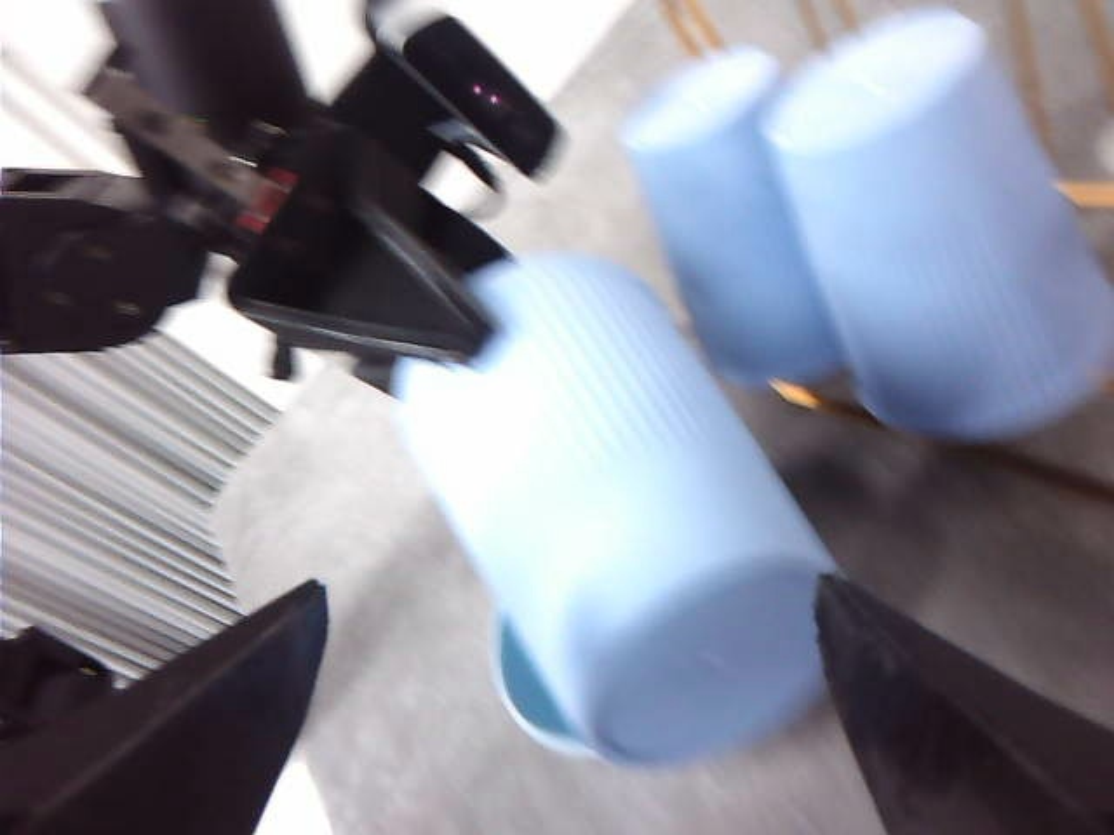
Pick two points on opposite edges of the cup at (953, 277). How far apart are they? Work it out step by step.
Real size: about 12.8 cm
Edges: (839, 45), (1028, 429)
Apparent size = sqrt((1028 - 839)^2 + (429 - 45)^2) = 428 px
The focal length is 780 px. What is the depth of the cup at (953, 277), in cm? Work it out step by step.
Distance from the camera = focal length * real size / apparent size = 780 * 12.8 / 428 = 23.3 cm
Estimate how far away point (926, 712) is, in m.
0.090
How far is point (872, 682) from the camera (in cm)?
10.2
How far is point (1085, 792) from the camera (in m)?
0.068
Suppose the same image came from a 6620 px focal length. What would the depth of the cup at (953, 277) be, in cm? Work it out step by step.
Distance from the camera = focal length * real size / apparent size = 6620 * 12.8 / 428 = 198.0 cm
